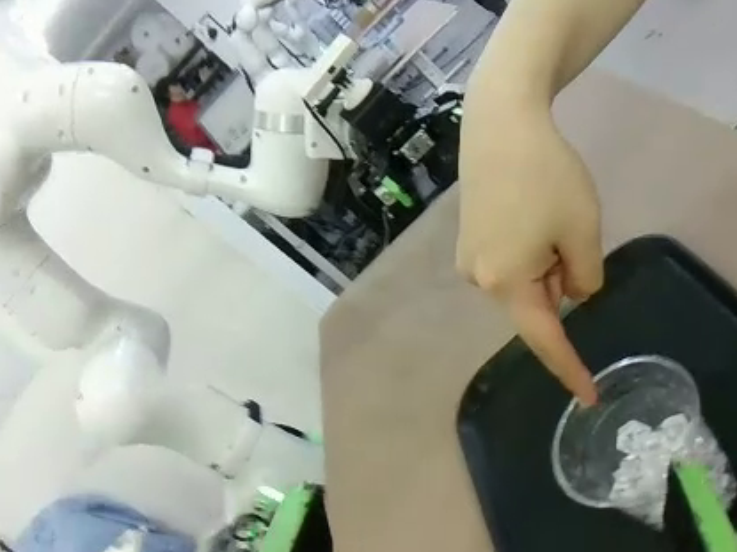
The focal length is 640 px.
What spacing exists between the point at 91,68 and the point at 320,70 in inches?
11.87

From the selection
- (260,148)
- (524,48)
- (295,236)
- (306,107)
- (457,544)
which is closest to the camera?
(524,48)

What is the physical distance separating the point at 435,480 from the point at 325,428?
0.244 metres

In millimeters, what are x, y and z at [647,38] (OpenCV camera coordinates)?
(1255, -1109, 2578)

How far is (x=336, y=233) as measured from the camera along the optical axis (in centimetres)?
315.0

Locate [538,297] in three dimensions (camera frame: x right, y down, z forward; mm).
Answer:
(90, 11, 329)

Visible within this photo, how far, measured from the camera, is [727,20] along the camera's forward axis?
2193mm

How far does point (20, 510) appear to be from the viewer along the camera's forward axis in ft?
7.620

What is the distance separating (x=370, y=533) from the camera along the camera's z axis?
0.597 meters

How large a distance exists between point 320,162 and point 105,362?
1.252ft

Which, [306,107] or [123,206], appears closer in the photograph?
[306,107]

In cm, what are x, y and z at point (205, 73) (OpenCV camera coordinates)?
(-136.7, -164.7, 493.2)

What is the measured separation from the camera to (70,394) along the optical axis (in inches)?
81.88

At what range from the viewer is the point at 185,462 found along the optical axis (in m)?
2.250

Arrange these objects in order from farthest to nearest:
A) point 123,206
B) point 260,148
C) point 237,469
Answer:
point 123,206 > point 237,469 > point 260,148

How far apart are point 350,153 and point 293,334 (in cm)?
135.7

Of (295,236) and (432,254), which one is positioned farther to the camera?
(295,236)

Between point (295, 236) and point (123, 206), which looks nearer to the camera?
point (123, 206)

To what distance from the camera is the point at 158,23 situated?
524.7cm

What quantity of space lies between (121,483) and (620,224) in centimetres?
224.5

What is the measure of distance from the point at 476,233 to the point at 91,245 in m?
1.698

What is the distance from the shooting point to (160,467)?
2250 millimetres

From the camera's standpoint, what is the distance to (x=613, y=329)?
0.520 m
